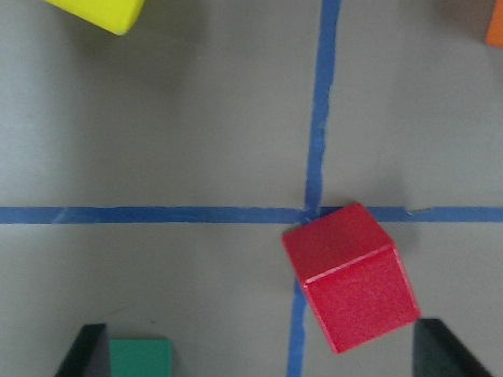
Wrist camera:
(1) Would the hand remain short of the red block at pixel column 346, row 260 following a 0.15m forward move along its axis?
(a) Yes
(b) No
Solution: b
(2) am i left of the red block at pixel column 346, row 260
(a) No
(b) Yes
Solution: b
